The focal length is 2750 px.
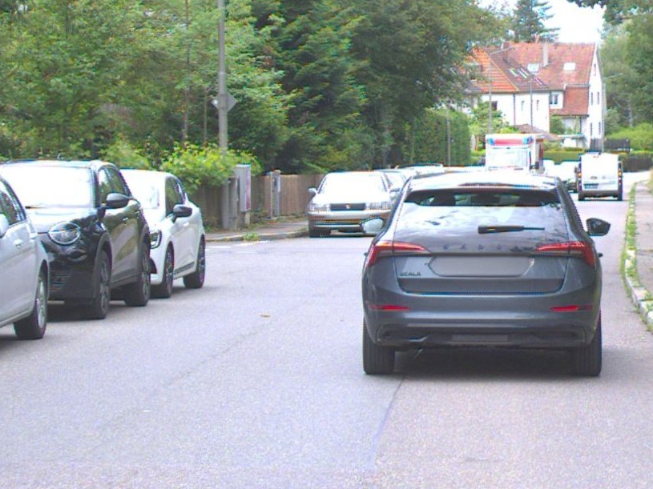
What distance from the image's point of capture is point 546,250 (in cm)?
1857

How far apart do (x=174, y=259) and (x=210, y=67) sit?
113ft

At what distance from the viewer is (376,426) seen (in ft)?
51.9

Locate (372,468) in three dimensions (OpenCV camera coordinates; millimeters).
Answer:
(233, 1113, 13741)

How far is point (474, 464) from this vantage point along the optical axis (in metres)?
13.8

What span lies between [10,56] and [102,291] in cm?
1129

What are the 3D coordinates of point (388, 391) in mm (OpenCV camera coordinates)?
(417, 974, 18284)

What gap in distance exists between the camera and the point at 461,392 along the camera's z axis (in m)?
18.2

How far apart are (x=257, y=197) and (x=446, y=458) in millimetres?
44189

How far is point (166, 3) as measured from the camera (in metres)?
54.0

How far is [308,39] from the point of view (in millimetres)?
73202

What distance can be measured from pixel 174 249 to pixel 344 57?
1685 inches

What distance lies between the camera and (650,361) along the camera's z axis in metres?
21.1

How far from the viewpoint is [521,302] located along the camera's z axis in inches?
729

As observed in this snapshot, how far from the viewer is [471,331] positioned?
18489 mm

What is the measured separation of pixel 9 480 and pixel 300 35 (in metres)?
60.1

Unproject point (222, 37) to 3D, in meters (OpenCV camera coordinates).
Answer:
(-2.23, -4.41, 58.82)

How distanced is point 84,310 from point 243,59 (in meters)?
36.7
